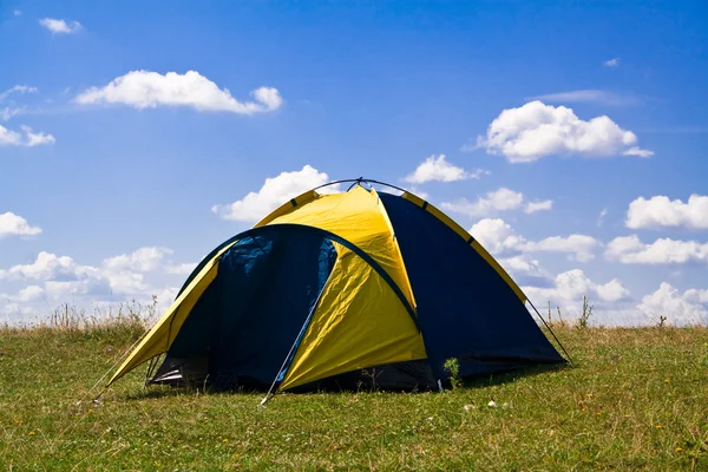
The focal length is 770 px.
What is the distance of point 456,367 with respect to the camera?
411 inches

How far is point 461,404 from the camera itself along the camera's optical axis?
932 centimetres

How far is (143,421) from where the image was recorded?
876 cm

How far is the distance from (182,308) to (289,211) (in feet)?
8.81

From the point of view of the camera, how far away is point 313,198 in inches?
533

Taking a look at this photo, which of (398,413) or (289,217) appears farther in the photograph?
(289,217)

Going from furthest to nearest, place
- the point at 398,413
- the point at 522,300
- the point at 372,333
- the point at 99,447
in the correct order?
1. the point at 522,300
2. the point at 372,333
3. the point at 398,413
4. the point at 99,447

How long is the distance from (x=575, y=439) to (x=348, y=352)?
433 centimetres

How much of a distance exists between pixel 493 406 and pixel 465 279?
3636 mm

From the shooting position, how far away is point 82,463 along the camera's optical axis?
22.8ft

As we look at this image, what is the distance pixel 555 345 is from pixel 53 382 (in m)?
9.29

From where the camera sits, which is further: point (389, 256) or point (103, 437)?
point (389, 256)

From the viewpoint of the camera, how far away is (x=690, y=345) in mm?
14258

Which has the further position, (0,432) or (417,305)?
(417,305)

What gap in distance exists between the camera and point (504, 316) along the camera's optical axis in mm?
12406

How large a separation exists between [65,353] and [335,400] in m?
8.39

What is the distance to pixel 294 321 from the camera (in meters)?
11.2

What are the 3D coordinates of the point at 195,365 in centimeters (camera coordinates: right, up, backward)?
(-248, -202, -1208)

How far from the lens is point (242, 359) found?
1163 centimetres

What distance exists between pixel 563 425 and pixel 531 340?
4869mm

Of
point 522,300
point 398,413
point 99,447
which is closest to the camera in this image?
point 99,447

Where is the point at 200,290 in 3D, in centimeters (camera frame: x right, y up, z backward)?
(-236, -84, -1186)

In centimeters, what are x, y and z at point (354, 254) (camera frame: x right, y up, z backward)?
(1, -26, -1097)
